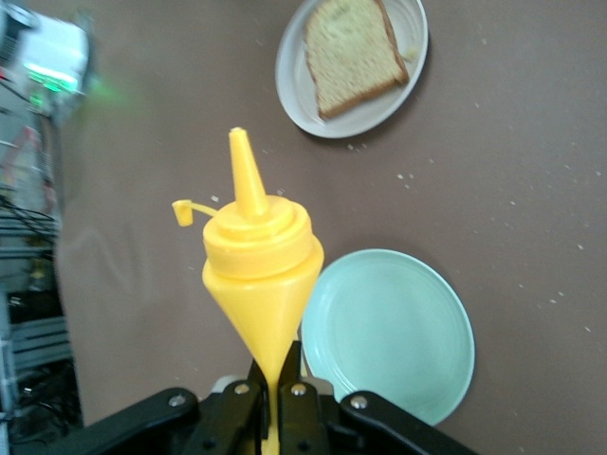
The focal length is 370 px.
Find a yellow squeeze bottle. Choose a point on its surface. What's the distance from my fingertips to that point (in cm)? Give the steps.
Where the fingertips would meet: pixel (281, 362), depth ≈ 16.4 cm
Yellow squeeze bottle: pixel (264, 251), depth ≈ 11.6 cm
Ahead = object depth - fingertip depth = 11.6 - 16.4 = -4.8 cm
Right of the fingertips ≈ -0.2 cm
Down from the fingertips ≈ -5.3 cm
Total distance = √(ahead² + right² + down²) = √((-4.8)² + (-0.2)² + (-5.3)²) = 7.2 cm
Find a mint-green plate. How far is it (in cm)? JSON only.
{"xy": [386, 331], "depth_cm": 41.9}
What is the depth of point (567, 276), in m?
0.336
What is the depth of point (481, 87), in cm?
38.2
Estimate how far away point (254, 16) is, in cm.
55.6
